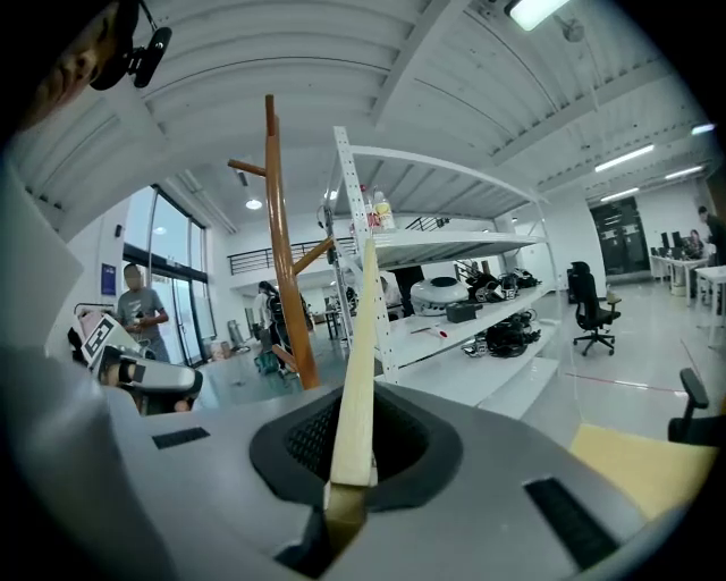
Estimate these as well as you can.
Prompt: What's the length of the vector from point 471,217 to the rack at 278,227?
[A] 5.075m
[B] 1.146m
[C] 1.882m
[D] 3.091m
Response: [C] 1.882m

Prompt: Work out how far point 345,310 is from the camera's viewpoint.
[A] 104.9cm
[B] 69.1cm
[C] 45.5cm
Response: [A] 104.9cm

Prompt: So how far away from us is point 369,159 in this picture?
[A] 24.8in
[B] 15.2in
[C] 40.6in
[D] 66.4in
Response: [A] 24.8in

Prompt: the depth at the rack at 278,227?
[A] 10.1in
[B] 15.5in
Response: [A] 10.1in

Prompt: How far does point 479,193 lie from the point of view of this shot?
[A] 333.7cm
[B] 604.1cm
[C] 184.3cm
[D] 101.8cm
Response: [D] 101.8cm

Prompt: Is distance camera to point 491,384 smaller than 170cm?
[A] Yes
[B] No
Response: [A] Yes

